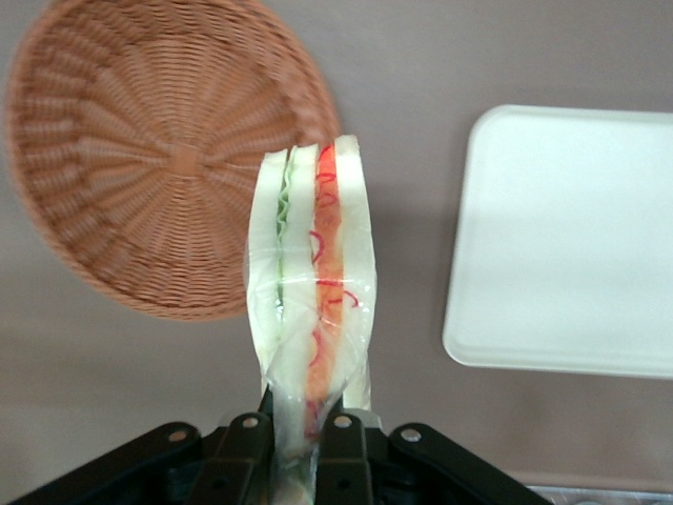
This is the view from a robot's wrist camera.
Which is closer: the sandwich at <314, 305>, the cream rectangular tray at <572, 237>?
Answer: the sandwich
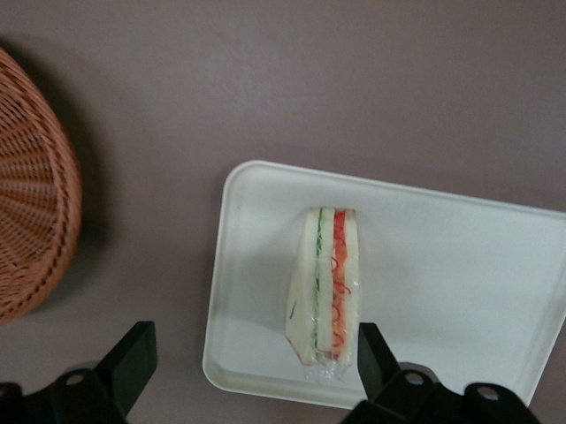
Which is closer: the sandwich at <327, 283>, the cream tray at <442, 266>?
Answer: the sandwich
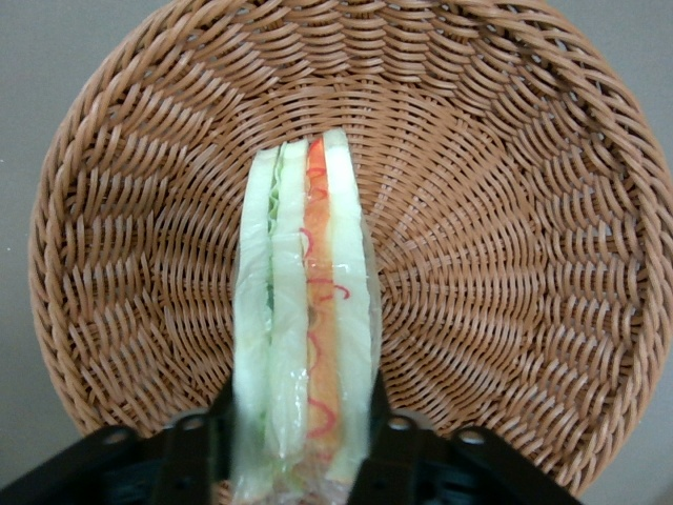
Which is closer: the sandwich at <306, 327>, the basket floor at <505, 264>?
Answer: the sandwich
